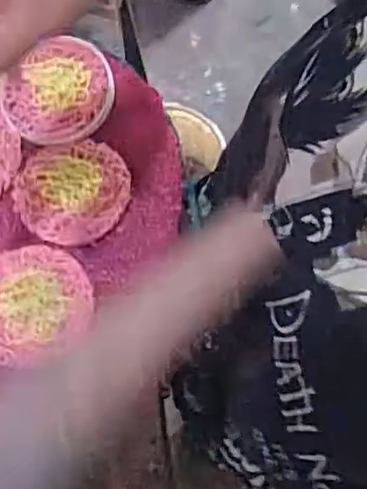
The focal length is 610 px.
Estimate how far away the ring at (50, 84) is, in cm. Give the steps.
Opposite edges: (0, 90), (115, 90)
True span ≈ 8.9 cm
Span in the image = 115 - 0 = 115 px
Distance from the camera = focal length × true span / span in the image = 610 × 8.9 / 115 = 47.2 cm
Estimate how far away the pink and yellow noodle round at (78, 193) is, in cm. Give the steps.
Opposite edges: (10, 194), (131, 193)
True span ≈ 8.6 cm
Span in the image = √((131 - 10)² + (194 - 193)²) = 121 px
Distance from the camera = focal length × true span / span in the image = 610 × 8.6 / 121 = 43.4 cm
